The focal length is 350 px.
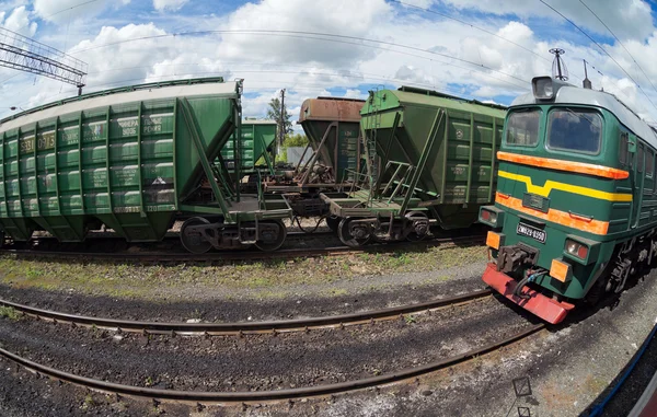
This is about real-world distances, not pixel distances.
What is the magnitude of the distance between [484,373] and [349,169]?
932 cm

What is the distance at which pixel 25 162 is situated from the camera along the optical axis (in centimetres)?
770

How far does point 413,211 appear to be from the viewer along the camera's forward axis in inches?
348

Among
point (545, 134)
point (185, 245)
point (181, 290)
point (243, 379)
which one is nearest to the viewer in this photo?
point (243, 379)

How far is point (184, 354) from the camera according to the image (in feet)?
15.5

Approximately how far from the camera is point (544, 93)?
17.2 feet

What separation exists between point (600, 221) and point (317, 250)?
5.34 meters

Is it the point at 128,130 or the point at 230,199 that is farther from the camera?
the point at 230,199

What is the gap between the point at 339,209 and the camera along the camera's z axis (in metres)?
8.24

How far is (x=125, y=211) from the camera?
7.33 meters

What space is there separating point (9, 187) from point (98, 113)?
120 inches

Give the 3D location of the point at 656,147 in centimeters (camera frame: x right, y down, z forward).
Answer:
(567, -106, 613)

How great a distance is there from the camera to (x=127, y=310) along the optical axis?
586 centimetres

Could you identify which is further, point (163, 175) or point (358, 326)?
point (163, 175)

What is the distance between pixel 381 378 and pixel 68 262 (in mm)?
7610

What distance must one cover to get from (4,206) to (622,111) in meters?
12.0

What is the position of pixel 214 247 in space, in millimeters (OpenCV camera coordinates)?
(-2646, 911, 8203)

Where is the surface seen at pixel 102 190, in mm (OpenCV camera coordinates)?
(-4703, -364, 7379)

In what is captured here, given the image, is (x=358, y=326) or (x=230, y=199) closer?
(x=358, y=326)

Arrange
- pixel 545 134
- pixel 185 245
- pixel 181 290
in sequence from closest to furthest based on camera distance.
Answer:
pixel 545 134 → pixel 181 290 → pixel 185 245

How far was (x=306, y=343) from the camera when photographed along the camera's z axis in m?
4.94

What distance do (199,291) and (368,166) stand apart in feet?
17.1

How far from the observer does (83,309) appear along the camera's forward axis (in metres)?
5.93
